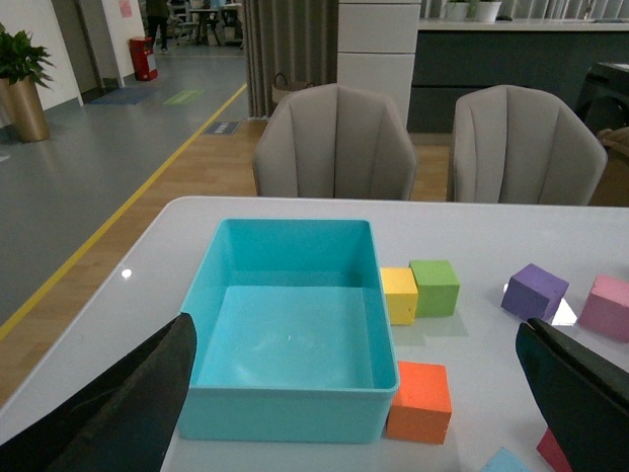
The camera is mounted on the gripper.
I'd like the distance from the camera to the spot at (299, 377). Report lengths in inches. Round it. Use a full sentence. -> The z-distance from the camera to the spot at (299, 377) is 20 inches.
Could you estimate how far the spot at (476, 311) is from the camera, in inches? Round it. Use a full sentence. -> Relative to the camera, the spot at (476, 311) sits at a depth of 24 inches.
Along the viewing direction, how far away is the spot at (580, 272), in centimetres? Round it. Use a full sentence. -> The depth of the spot at (580, 272) is 69 centimetres.
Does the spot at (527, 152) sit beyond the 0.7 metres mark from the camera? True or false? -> true
